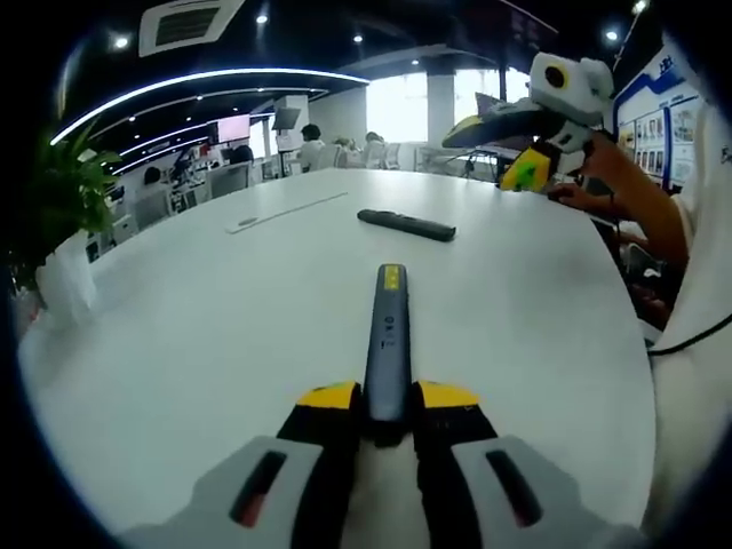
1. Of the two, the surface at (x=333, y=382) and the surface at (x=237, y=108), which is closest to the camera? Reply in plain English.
Should be the surface at (x=333, y=382).
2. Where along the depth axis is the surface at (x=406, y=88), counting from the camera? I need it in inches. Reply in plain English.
The surface at (x=406, y=88) sits about 151.9in away.
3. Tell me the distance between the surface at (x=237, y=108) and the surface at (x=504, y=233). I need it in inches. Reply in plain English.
Somewhere around 288.9in.
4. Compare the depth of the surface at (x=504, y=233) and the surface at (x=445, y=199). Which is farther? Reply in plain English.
Probably the surface at (x=445, y=199).
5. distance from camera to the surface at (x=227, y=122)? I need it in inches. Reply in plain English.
Roughly 87.1in from the viewpoint.
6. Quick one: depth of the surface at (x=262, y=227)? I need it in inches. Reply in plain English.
Its depth is about 14.6in.
